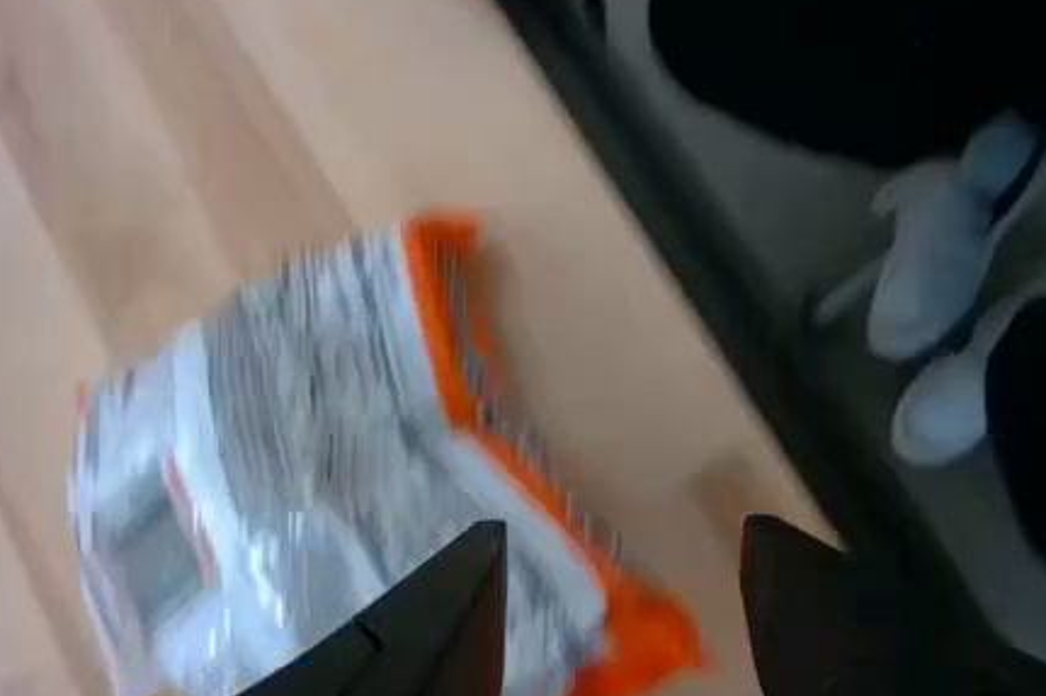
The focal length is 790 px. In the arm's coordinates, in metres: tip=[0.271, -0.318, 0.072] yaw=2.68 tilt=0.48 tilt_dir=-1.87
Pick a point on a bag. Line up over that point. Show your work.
Bag: at (316, 515)
Spot straight below the gripper: (627, 534)
Gap right in the image ≈ -0.057 m
Gap up in the image ≈ 0.005 m
Image right, in the arm's axes = (cos(yaw), sin(yaw)) = (cos(2.68), sin(2.68)) = (-0.895, 0.445)
Image up, in the arm's axes = (-sin(yaw), cos(yaw)) = (-0.445, -0.895)
Move = gap right × image right + gap up × image up = -0.057 × (-0.895, 0.445) + 0.005 × (-0.445, -0.895) = (0.049, -0.030) m
Goal = tip + move = (0.271, -0.318) + (0.049, -0.030) = (0.320, -0.348) m
Distance to move = √(0.049² + (-0.030)²) = 0.057 m
Lined up before moving (within 0.02 m)? 0.057 ≥ 0.02, so no
